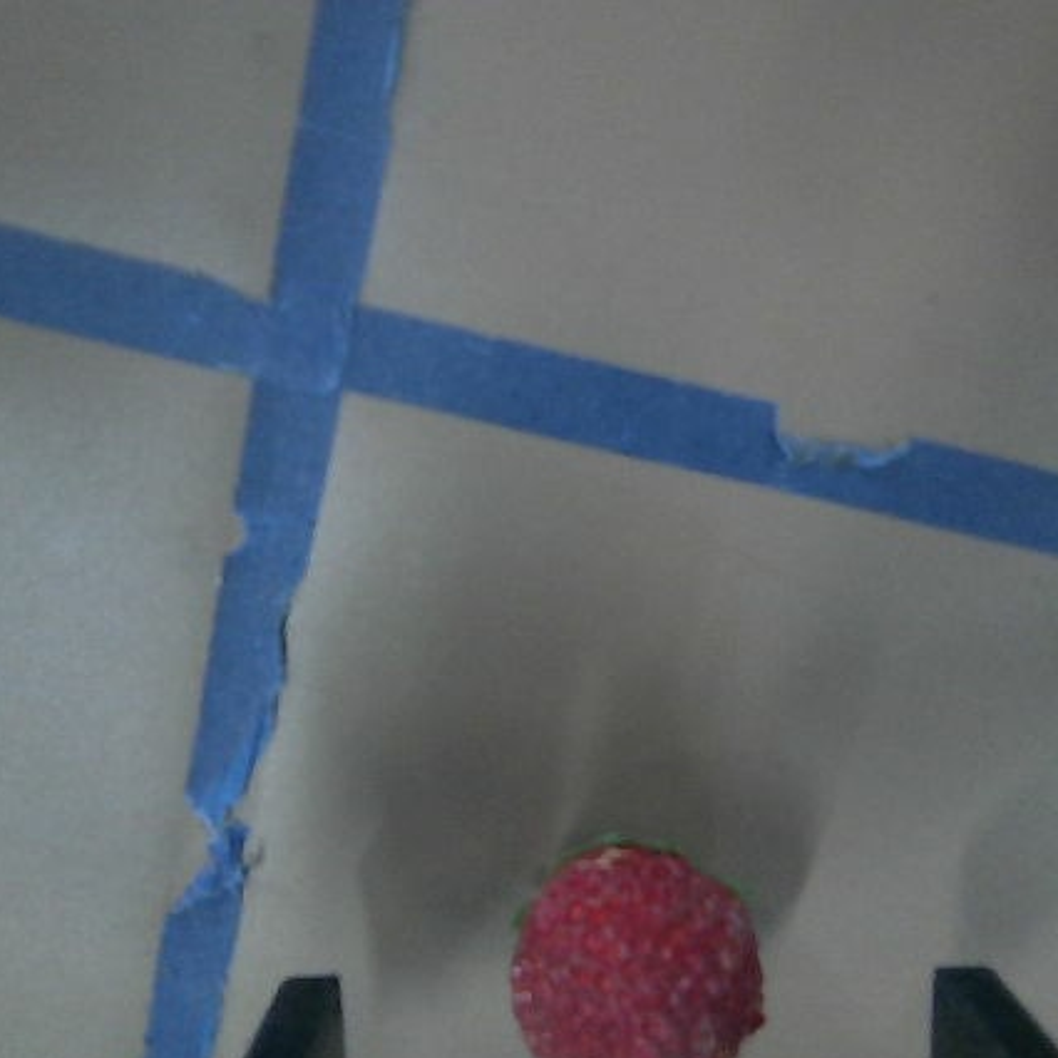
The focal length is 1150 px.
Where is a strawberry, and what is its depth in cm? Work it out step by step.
Location: (637, 967)
Opposite edges: (533, 907), (739, 1045)
Apparent size = sqrt((739 - 533)**2 + (1045 - 907)**2) = 248 px
Actual size ~ 2.8 cm
Distance = focal length * actual size / apparent size = 1150 * 2.8 / 248 = 13.0 cm
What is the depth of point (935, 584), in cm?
14.2
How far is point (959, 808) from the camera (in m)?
0.153
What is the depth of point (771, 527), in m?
0.138
